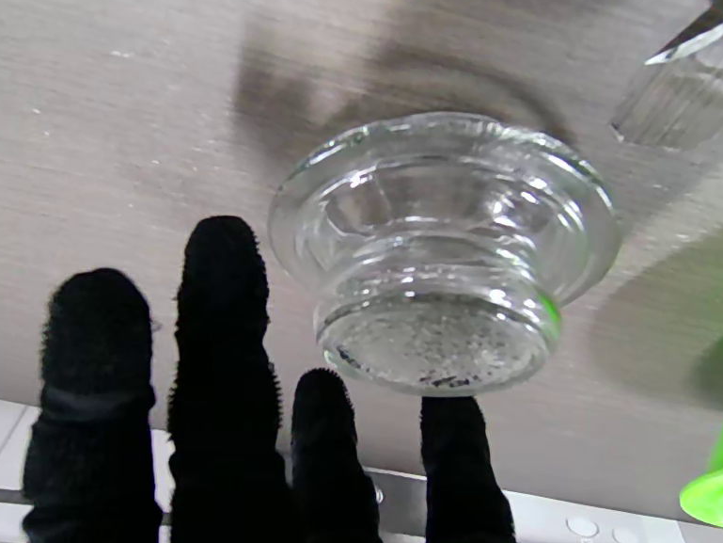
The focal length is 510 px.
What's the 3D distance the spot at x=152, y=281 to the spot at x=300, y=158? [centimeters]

It comes to 10.3 cm.

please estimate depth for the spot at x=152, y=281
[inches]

Roughly 8.3 in from the viewpoint.

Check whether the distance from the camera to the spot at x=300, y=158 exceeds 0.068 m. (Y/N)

Y

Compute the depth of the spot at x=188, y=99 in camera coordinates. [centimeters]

About 12.8 cm.

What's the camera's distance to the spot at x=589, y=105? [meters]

Around 0.123 m.

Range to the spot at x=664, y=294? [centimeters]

It's roughly 18.4 cm from the lens.

